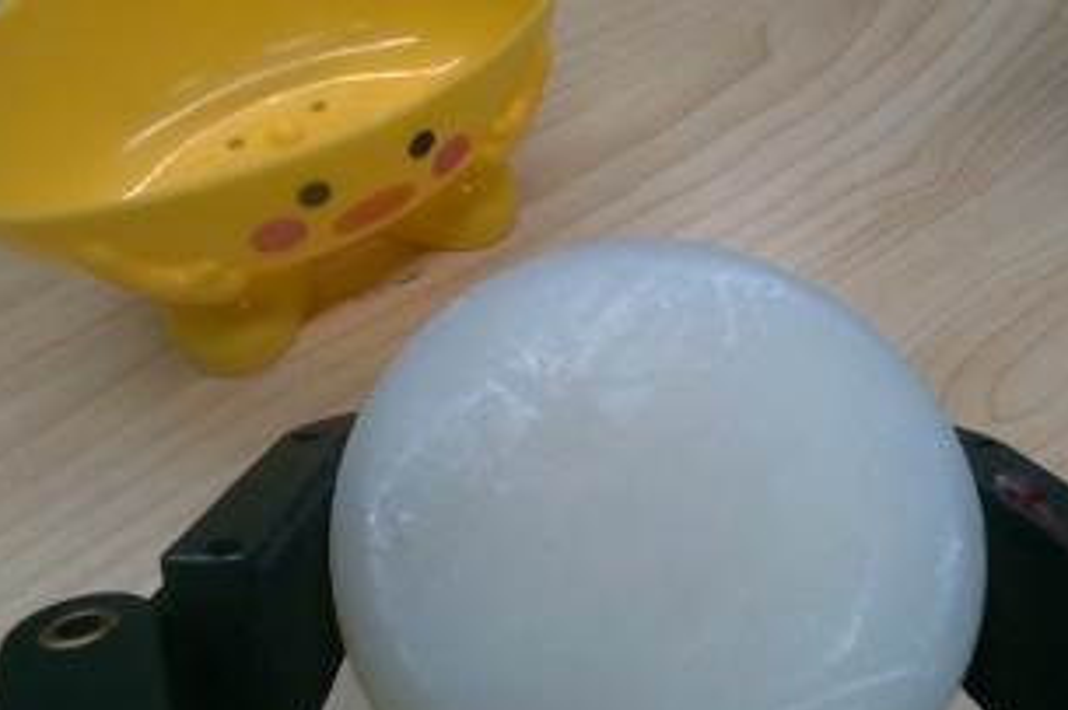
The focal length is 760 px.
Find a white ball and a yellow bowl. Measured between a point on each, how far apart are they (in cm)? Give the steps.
White ball: at (656, 536), depth ≈ 6.8 cm
Yellow bowl: at (173, 141), depth ≈ 16.4 cm
Gap across the image ≈ 11.6 cm
Depth gap = 16.4 - 6.8 = 9.6 cm
Straight-line distance = sqrt(gap across the image^2 + depth gap^2) = sqrt(11.6^2 + 9.6^2) = 15.1 cm
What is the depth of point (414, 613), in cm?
6.8
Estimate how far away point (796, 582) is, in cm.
6.7
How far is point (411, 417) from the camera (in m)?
0.074
